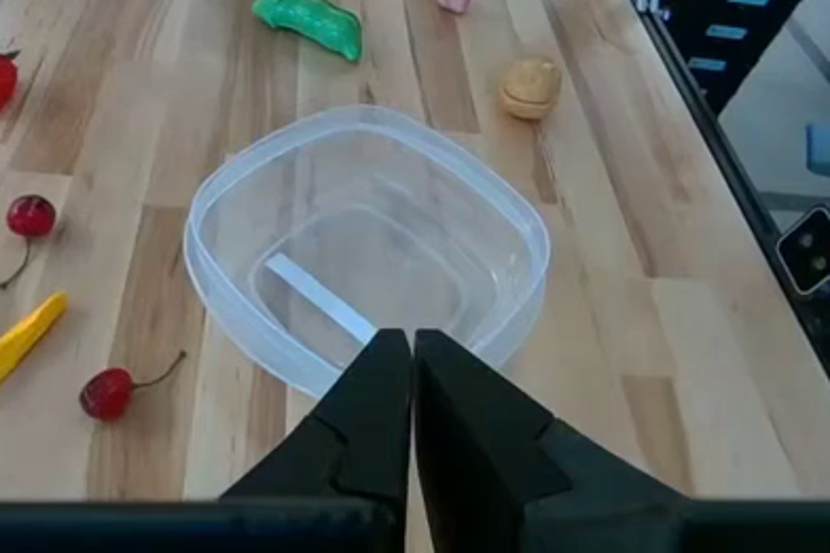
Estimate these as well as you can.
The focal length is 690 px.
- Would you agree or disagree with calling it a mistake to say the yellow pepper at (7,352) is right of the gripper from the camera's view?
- agree
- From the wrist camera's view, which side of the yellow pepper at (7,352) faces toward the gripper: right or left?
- right
